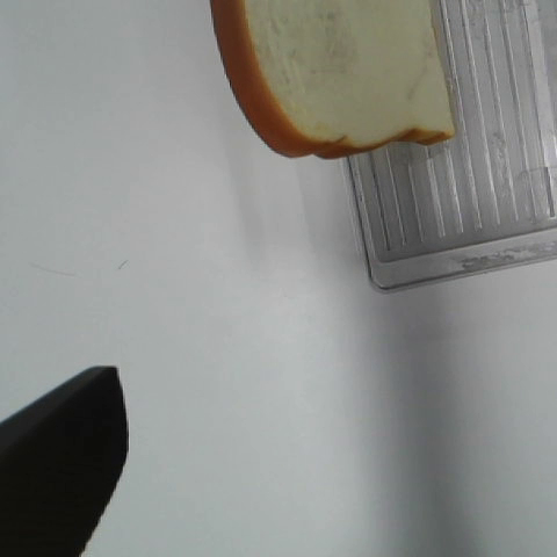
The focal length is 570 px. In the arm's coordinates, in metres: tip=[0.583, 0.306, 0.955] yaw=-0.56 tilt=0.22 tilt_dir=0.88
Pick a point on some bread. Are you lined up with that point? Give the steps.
Bread: pixel (335, 78)
Spot straight below the gripper: (332, 253)
Gap right in the image ≈ -0.001 m
Gap up in the image ≈ 0.088 m
Image right, in the arm's axes = (cos(yaw), sin(yaw)) = (cos(-0.56), sin(-0.56)) = (0.847, -0.531)
Image up, in the arm's axes = (-sin(yaw), cos(yaw)) = (0.531, 0.847)
Move = gap right × image right + gap up × image up = -0.001 × (0.847, -0.531) + 0.088 × (0.531, 0.847) = (0.046, 0.075) m
New position = tip + move = (0.583, 0.306) + (0.046, 0.075) = (0.629, 0.381) m
Distance to move = √(0.046² + 0.075²) = 0.088 m
Lined up (within 0.02 m)? 0.088 ≥ 0.02, so no
